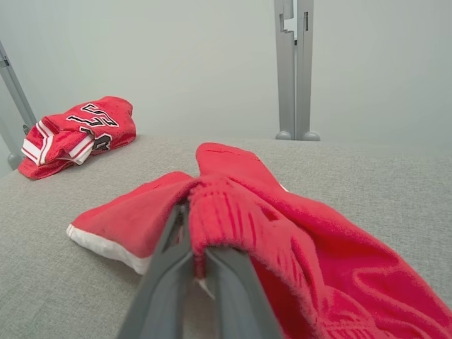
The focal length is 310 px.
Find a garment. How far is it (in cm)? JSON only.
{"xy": [78, 133], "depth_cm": 50.2}
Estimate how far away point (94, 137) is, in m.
0.512
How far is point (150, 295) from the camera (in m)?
0.068
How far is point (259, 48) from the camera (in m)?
0.695
